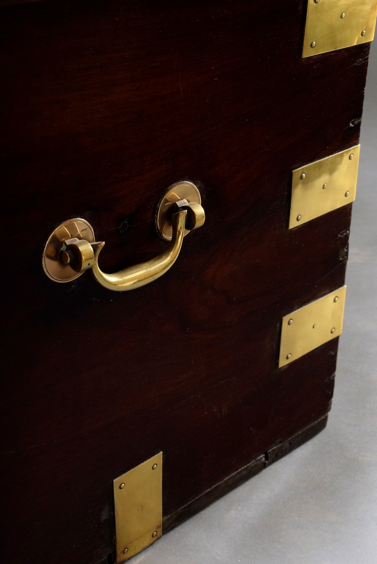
depth at the brass swing handle at <143, 270> ... 835 mm
